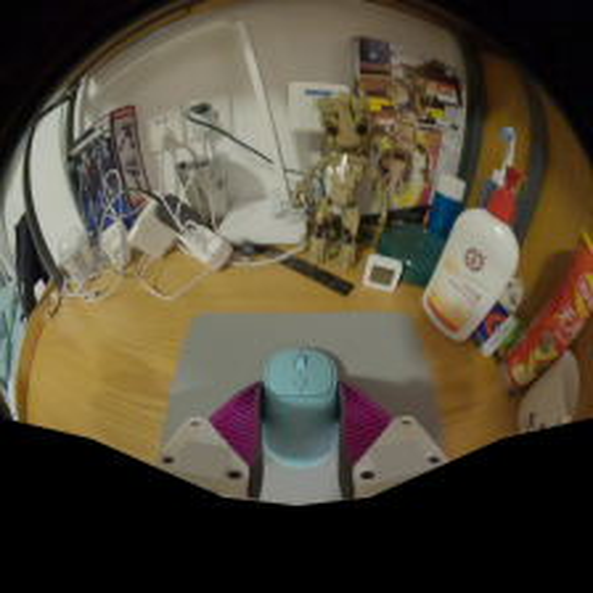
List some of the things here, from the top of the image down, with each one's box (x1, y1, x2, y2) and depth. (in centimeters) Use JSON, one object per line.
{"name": "Groot figurine", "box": [304, 90, 371, 270], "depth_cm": 21.7}
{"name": "white pump bottle", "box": [424, 167, 524, 342], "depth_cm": 15.6}
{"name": "blue bottle with white cap", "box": [426, 172, 466, 241], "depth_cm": 27.2}
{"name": "white power adapter", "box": [127, 201, 177, 259], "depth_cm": 30.5}
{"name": "white power adapter", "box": [101, 220, 130, 270], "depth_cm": 31.9}
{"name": "teal plastic container", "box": [376, 222, 445, 286], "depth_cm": 28.5}
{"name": "white power adapter", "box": [177, 225, 233, 270], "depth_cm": 29.1}
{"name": "black ruler", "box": [265, 246, 355, 296], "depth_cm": 31.6}
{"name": "small white digital thermometer", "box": [363, 254, 402, 291], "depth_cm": 26.9}
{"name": "gray mouse pad", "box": [161, 312, 442, 447], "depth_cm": 22.1}

